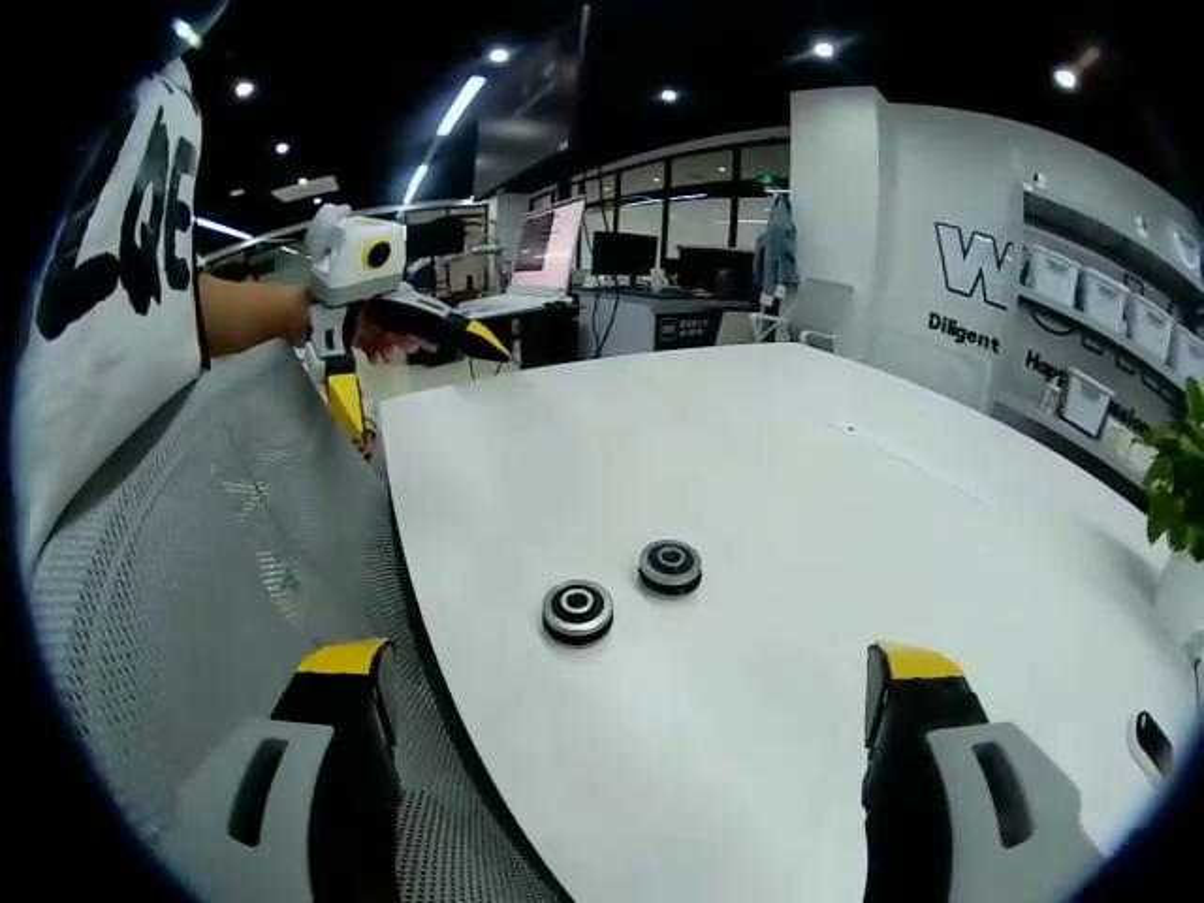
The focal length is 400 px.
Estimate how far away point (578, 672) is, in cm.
20.6
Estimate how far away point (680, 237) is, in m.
3.21
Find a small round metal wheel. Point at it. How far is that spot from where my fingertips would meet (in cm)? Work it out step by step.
Where the fingertips would meet: at (629, 648), depth ~ 12.5 cm
Small round metal wheel: at (578, 610), depth ~ 22.4 cm
Forward = object depth - fingertip depth = 22.4 - 12.5 = 9.9 cm
Right of the fingertips ~ -2.7 cm
Down from the fingertips ~ 2.4 cm
Straight-line distance = sqrt(forward**2 + right**2 + down**2) = sqrt(9.9**2 + (-2.7)**2 + 2.4**2) = 10.5 cm
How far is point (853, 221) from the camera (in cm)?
184.2
